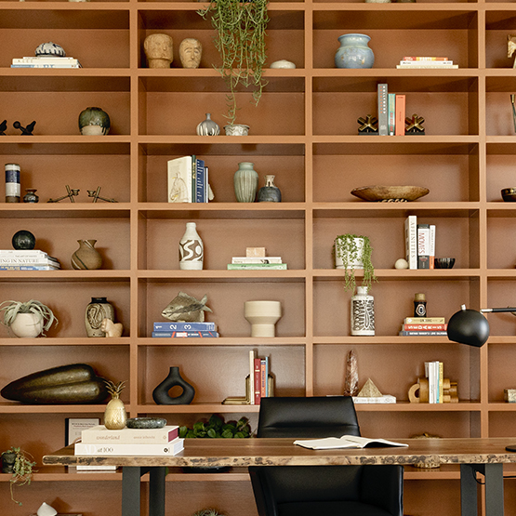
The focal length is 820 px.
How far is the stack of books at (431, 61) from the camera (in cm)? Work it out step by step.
Edge pixels: (396, 65), (458, 65)
Real span ≈ 32.8 cm
Span in pixels = 458 − 396 = 62 px
Distance = focal length × real span / span in pixels = 820 × 32.8 / 62 = 433.8 cm
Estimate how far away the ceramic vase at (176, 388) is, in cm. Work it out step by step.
Edge pixels: (152, 390), (195, 390)
Real span ≈ 22.9 cm
Span in pixels = 195 − 152 = 43 px
Distance = focal length × real span / span in pixels = 820 × 22.9 / 43 = 436.7 cm
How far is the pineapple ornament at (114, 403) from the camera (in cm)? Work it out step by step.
Edge pixels: (115, 382), (115, 430)
Real span ≈ 17.9 cm
Span in pixels = 430 − 382 = 48 px
Distance = focal length × real span / span in pixels = 820 × 17.9 / 48 = 305.8 cm
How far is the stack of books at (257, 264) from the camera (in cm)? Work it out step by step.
Edge pixels: (227, 265), (288, 265)
Real span ≈ 32.4 cm
Span in pixels = 288 − 227 = 61 px
Distance = focal length × real span / span in pixels = 820 × 32.4 / 61 = 435.5 cm
